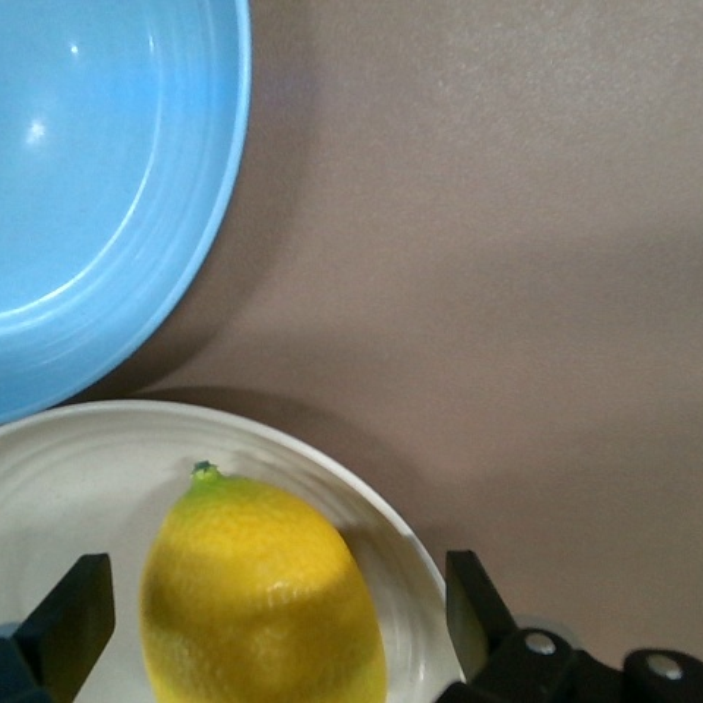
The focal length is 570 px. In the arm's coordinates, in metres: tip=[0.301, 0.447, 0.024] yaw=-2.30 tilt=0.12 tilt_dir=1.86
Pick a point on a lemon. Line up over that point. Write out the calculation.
Lemon: at (255, 586)
Going straight down, the gripper lands at: (281, 560)
Offset right in the picture ≈ -0.003 m
Offset up in the picture ≈ 0.007 m (measured parallel to the ground, though from here the point appears below the landing spot)
Picture right, in the arm's axes = (cos(yaw), sin(yaw)) = (cos(-2.30), sin(-2.30)) = (-0.666, -0.746)
Picture up, in the arm's axes = (-sin(yaw), cos(yaw)) = (0.746, -0.666)
Move = offset right × picture right + offset up × picture up = -0.003 × (-0.666, -0.746) + 0.007 × (0.746, -0.666) = (0.007, -0.002) m
Target = tip + move = (0.301, 0.447) + (0.007, -0.002) = (0.308, 0.445) m
Distance to move = √(0.007² + (-0.002)²) = 0.007 m
Already lined up (within 0.02 m)? 0.007 < 0.02, so yes
